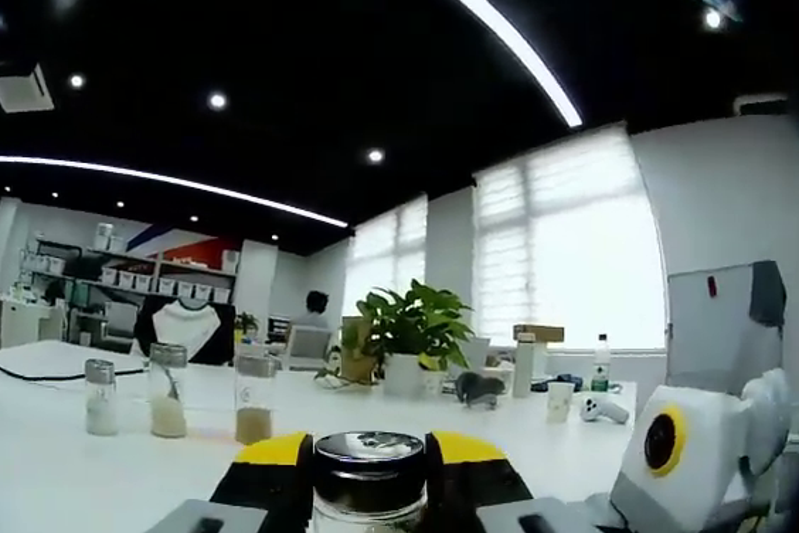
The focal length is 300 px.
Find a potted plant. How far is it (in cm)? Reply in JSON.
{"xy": [414, 323], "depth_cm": 86.1}
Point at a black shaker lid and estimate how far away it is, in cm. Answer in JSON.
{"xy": [370, 472], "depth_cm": 8.6}
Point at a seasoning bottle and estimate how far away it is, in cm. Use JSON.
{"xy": [166, 356], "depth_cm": 30.4}
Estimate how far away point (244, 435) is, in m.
0.344
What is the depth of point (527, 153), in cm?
225.3
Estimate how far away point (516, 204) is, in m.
2.346
